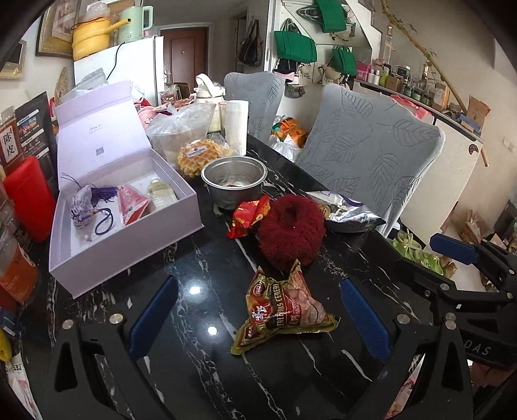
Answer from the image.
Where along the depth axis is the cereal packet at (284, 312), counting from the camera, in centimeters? 14.3 centimeters
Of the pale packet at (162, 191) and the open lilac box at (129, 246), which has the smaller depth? the open lilac box
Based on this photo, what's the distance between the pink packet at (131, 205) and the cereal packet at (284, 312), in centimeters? 27.3 centimeters
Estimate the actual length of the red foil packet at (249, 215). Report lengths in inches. 2.9 inches
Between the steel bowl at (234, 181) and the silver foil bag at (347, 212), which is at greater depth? the steel bowl
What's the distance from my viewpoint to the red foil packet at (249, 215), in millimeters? 234 millimeters
